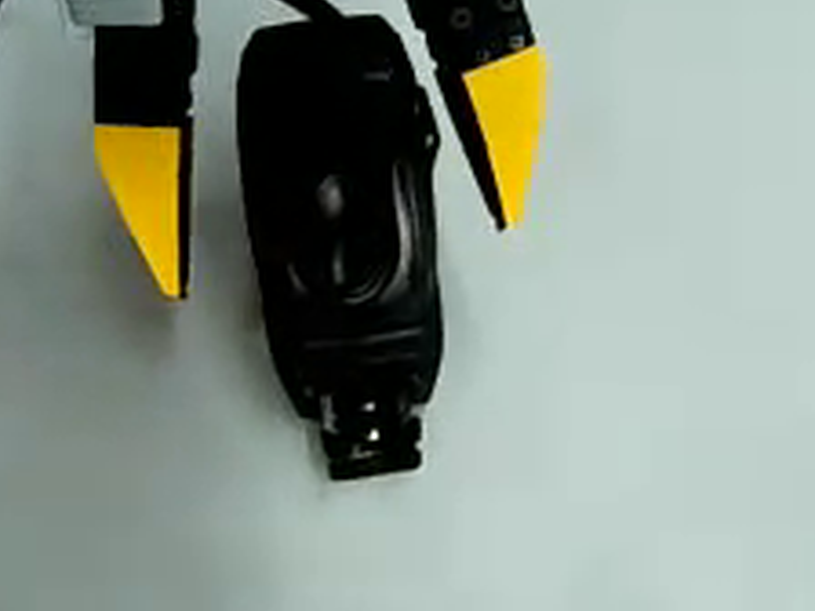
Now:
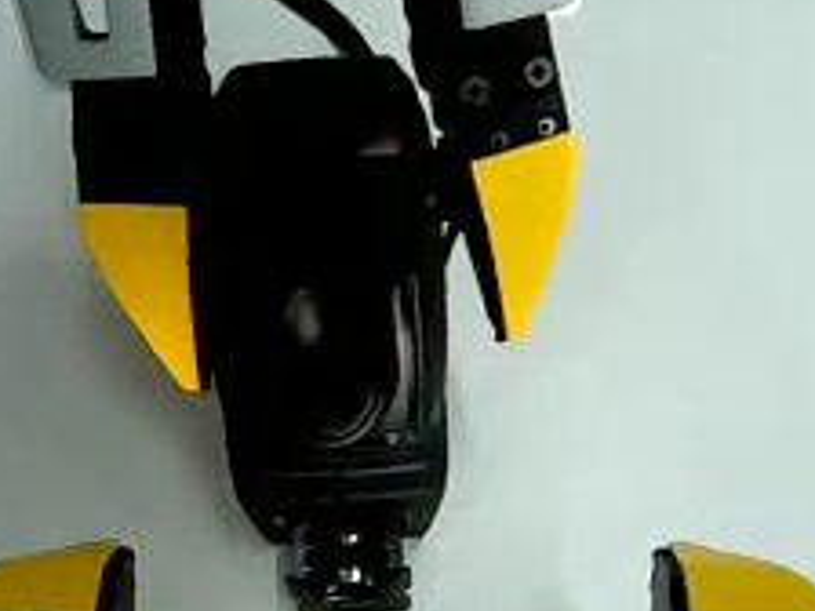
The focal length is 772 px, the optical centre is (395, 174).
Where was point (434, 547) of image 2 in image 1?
[439, 415]
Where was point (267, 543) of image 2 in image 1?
[297, 416]
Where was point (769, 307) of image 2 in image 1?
[710, 215]
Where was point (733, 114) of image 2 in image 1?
[674, 63]
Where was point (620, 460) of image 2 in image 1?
[588, 340]
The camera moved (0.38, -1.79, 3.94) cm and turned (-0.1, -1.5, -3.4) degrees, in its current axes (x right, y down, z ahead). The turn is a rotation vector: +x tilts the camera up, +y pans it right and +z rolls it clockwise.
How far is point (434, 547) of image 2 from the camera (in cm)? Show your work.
Same point in image 1: (439, 415)
Lens distortion: too large to triangulate
Depth by eye ≈ 15.6 cm
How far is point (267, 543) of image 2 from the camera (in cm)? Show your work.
Same point in image 1: (297, 416)
Lens distortion: too large to triangulate
Depth by eye ≈ 15.4 cm
